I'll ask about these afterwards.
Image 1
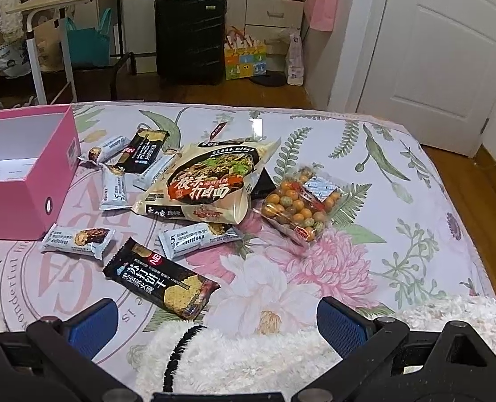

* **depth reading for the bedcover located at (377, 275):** 41.2 cm
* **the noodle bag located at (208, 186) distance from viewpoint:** 41.3 cm
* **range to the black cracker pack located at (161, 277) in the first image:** 36.5 cm
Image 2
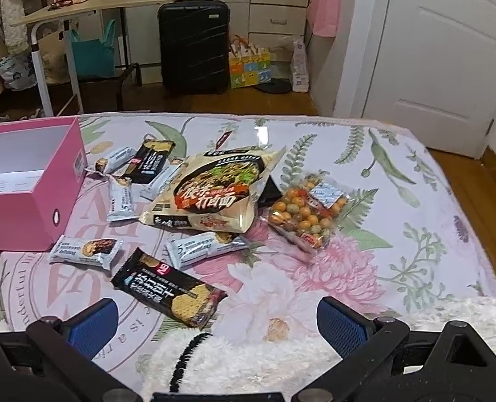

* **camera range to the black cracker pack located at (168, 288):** 36.5 cm
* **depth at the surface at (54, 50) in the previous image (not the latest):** 135.2 cm
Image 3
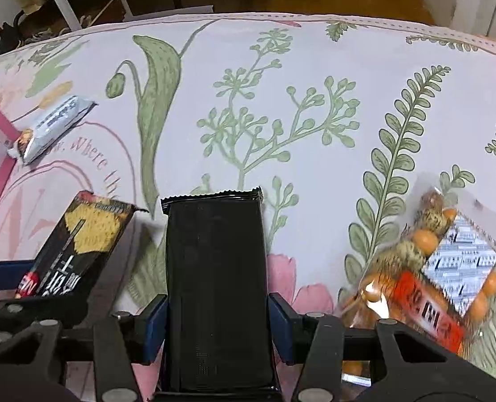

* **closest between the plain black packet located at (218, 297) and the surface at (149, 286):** the plain black packet located at (218, 297)
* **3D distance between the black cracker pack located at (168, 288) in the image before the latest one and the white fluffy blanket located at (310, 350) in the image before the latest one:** 18.1 cm
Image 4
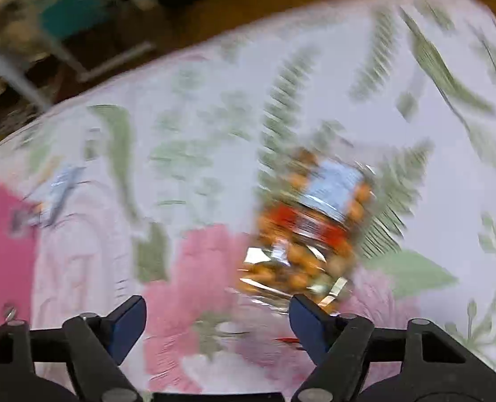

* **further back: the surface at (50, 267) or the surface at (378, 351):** the surface at (50, 267)
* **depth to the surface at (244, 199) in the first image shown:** 39.3 cm
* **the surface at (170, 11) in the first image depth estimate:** 143.8 cm
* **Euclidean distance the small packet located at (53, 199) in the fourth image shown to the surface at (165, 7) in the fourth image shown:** 134.7 cm
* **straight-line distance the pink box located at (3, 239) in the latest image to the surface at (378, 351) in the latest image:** 44.4 cm
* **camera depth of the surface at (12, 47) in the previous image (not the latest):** 89.7 cm
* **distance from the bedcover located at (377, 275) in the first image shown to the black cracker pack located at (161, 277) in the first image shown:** 27.7 cm
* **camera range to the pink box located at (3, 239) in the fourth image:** 34.7 cm
